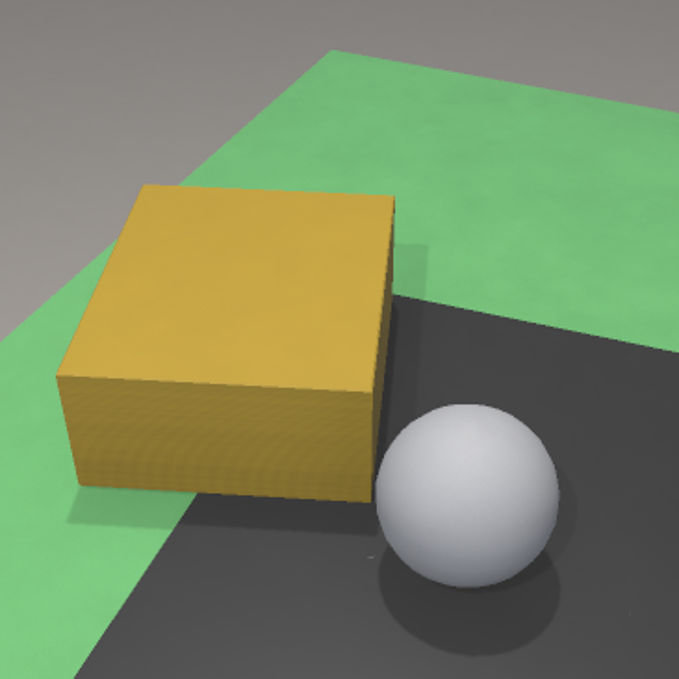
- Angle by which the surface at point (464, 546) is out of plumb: 12 degrees
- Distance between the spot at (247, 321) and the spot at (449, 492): 13cm
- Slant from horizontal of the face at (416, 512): 65 degrees
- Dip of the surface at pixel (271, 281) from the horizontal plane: 0 degrees
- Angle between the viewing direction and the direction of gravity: 53 degrees
